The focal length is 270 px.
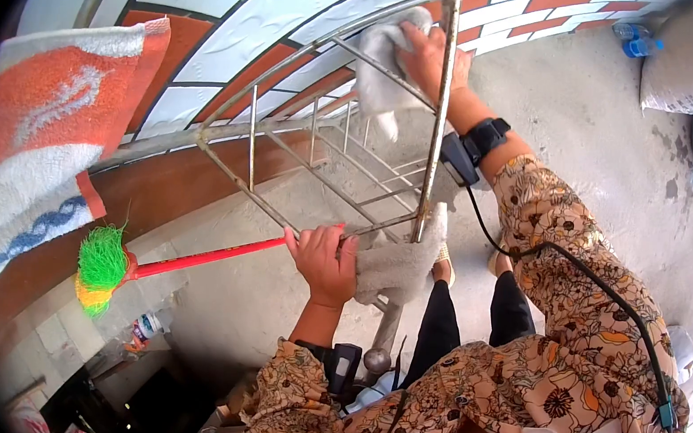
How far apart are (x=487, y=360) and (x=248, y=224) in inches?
49.61

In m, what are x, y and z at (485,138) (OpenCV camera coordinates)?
(0.162, -0.095, 0.283)

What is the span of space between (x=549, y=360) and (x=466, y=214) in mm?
827

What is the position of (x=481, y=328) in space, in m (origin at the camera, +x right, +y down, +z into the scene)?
(0.590, 0.494, 1.021)

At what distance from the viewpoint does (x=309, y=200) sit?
1154 mm

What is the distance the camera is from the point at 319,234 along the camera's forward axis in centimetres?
35.2

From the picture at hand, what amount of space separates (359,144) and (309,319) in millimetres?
721

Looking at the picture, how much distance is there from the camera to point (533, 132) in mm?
743

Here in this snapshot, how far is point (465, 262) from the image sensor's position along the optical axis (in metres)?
0.972

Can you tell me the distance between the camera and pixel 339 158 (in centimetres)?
103.4

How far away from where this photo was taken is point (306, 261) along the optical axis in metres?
0.346

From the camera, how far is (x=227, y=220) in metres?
1.397

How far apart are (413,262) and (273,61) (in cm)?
32.5

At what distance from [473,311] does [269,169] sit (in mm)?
956

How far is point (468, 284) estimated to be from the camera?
0.987 metres

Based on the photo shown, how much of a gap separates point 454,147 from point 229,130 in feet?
1.261

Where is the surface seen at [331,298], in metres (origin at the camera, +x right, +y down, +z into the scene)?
(-0.020, 0.106, 0.344)

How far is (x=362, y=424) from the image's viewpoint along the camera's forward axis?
223 mm
